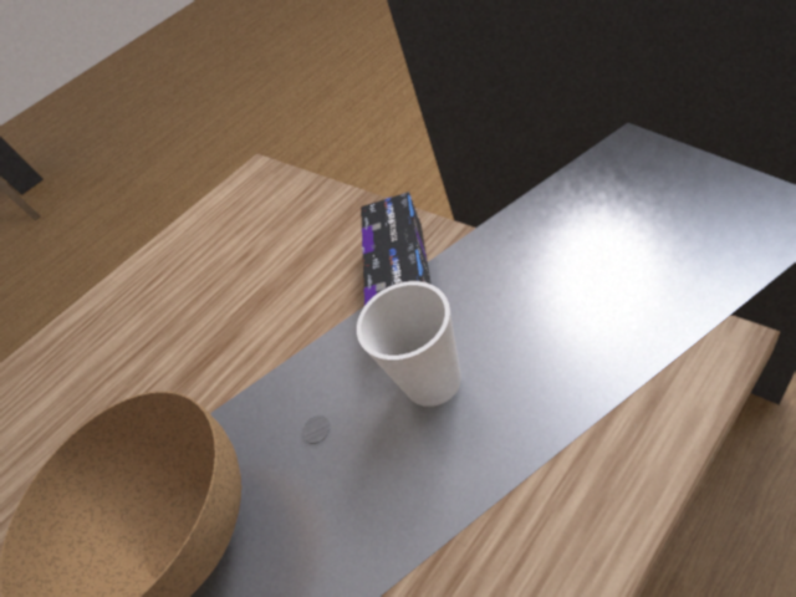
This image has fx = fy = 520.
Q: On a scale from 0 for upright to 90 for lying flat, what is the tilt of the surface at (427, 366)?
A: 7 degrees
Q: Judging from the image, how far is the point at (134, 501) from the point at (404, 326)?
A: 10.4 inches
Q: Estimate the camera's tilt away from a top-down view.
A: 44 degrees
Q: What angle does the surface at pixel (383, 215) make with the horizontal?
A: 0 degrees
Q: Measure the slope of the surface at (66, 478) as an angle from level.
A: 83 degrees
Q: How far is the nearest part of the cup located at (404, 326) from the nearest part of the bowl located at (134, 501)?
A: 4.6 inches
